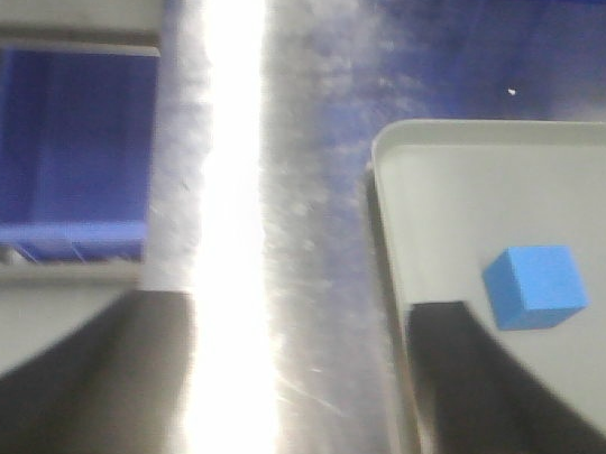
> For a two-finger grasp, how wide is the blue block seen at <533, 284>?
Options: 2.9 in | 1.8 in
1.8 in
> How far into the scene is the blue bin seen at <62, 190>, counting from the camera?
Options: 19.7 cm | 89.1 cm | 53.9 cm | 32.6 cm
89.1 cm
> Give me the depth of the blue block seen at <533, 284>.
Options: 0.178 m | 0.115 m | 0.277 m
0.277 m
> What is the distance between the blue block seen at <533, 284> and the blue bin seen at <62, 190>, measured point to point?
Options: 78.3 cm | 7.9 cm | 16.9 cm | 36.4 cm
78.3 cm
